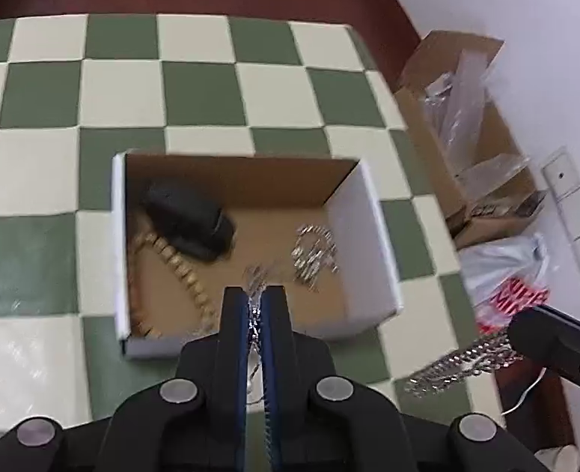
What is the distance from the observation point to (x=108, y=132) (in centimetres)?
35.7

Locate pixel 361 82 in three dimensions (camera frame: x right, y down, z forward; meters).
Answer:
(0.081, -0.166, 0.482)

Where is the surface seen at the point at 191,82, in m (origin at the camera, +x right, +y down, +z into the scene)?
(-0.092, -0.144, 0.407)

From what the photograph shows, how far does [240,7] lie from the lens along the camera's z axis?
3.690 feet

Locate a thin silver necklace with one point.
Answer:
(256, 323)

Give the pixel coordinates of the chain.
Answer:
(460, 364)

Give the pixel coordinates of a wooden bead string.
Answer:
(183, 270)

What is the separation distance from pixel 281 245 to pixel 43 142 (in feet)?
0.705

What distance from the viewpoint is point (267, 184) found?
1.141 feet

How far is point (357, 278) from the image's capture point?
349mm

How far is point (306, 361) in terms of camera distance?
99mm

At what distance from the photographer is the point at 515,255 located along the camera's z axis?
802 mm

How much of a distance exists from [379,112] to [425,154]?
0.424m

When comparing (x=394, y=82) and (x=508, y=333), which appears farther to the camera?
(x=394, y=82)

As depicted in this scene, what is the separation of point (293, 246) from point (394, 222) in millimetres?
105

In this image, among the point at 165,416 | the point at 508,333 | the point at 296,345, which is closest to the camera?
the point at 165,416

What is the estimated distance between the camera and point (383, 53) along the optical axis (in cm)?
124.1

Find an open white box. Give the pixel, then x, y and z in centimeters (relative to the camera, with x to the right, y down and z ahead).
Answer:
[382, 240], at (6.4, 0.4, 31.7)

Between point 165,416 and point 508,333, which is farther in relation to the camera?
point 508,333

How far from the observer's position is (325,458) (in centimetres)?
7.4

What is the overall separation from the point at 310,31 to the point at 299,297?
31.4 cm

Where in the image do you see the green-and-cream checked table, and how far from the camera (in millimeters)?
[37, 91], 349 millimeters
